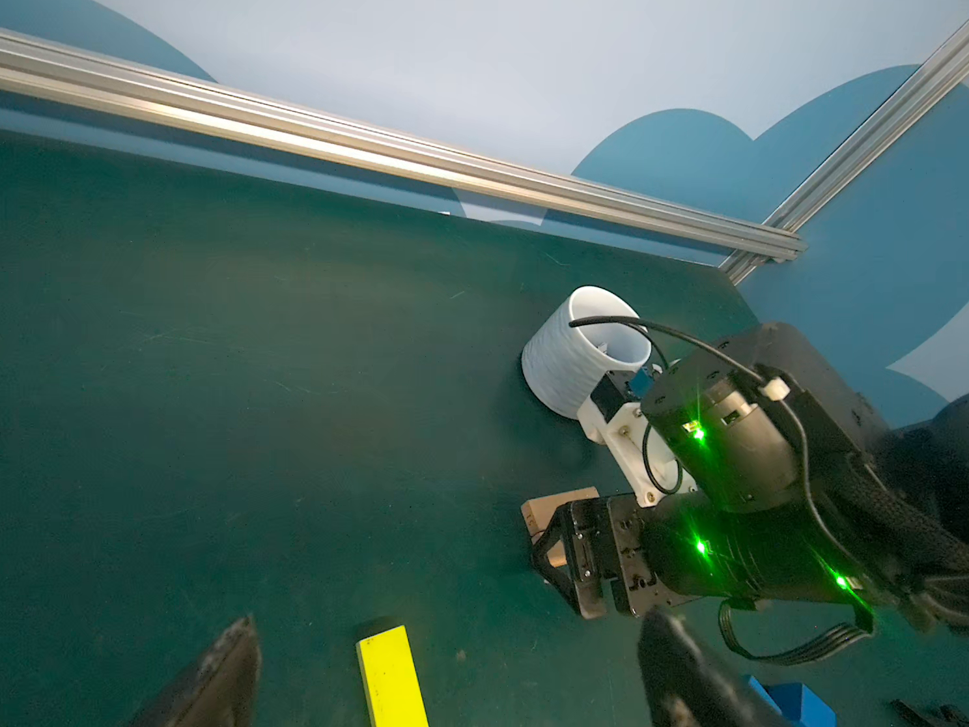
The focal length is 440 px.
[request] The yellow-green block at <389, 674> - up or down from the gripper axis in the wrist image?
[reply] down
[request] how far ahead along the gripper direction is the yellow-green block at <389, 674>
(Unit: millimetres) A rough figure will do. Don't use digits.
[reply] ninety-eight millimetres
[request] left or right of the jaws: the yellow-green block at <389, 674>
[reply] left
